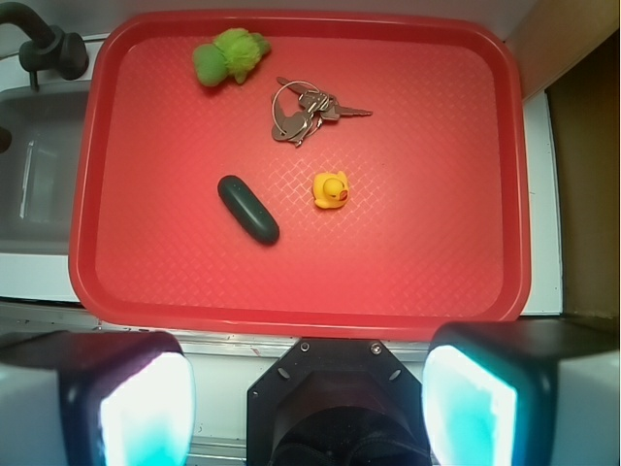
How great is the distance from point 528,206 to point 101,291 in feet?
1.295

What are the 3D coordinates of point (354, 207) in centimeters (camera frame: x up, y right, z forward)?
(2.8, 5.4, 29.0)

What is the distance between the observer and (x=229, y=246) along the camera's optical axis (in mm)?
290

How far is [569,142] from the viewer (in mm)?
277

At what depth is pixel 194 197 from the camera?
0.969 feet

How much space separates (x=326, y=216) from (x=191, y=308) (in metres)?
0.146

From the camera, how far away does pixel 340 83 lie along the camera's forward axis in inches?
11.92

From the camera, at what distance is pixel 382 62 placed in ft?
0.998

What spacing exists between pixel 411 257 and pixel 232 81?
23.8 centimetres

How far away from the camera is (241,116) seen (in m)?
0.302

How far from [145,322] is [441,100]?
34.2cm

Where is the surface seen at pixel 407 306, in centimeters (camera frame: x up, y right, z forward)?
(-6.1, 9.9, 28.1)

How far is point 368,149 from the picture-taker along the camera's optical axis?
0.296m

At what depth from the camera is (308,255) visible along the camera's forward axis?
28.7cm

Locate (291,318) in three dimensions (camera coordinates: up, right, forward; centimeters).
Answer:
(-6.9, -0.3, 27.4)

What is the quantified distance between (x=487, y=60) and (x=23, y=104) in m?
0.487

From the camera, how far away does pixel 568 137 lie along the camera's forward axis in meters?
0.278

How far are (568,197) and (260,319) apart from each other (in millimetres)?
305
